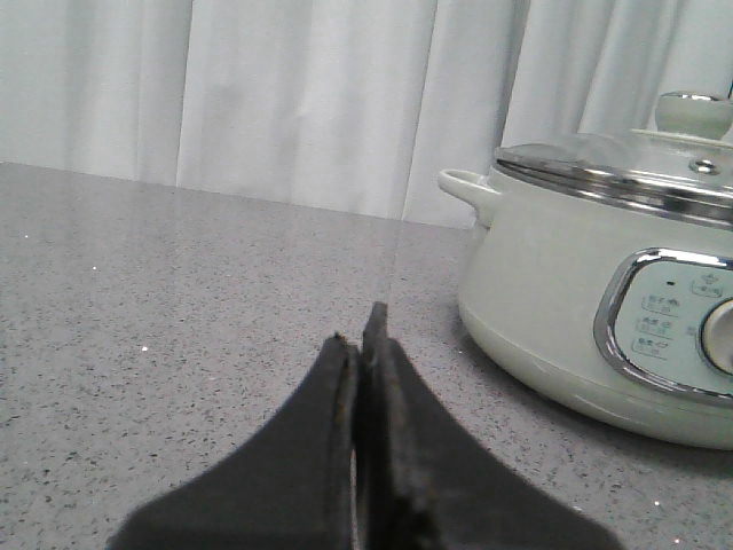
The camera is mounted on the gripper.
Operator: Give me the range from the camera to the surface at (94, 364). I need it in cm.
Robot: 32.2 cm
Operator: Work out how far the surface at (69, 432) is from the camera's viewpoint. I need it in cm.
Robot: 26.4 cm
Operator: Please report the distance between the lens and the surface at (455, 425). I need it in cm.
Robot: 8.5 cm
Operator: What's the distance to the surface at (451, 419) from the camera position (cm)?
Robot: 8.7 cm
